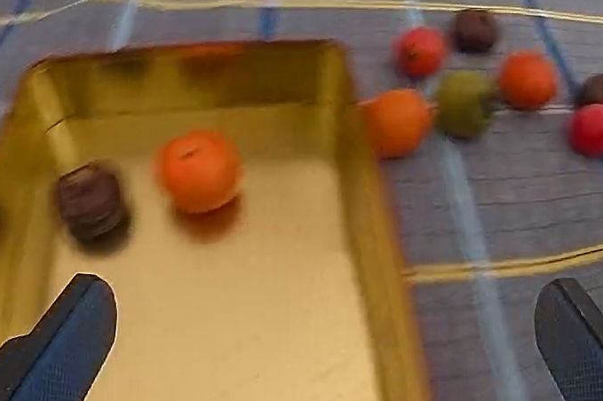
Drawing a vertical line through the red fruit @ [421, 51], how many of the orange @ [199, 168] and the red fruit @ [421, 51] lie strictly to its left in the picture: one or none?
Answer:
one
If we want the orange @ [199, 168] and the green fruit @ [465, 99] less likely to touch, which way should the green fruit @ [465, 99] be nudged sideways in the picture, right or left?
Answer:
right
If a gradient fades the image to black at its bottom edge, which of the orange @ [199, 168] or the red fruit @ [421, 51] would be dimmed more?
Answer:
the orange
Using clock directions with 12 straight ahead, is the red fruit @ [421, 51] nearer 9 o'clock or 3 o'clock for someone behind the camera facing the same way?
Answer:
3 o'clock
